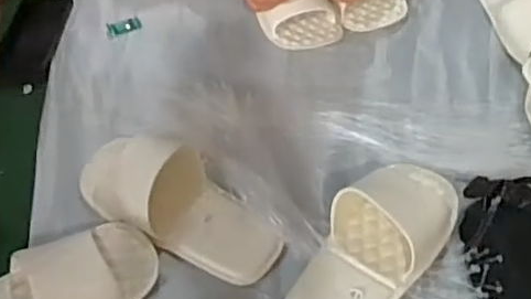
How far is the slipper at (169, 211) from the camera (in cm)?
66.6
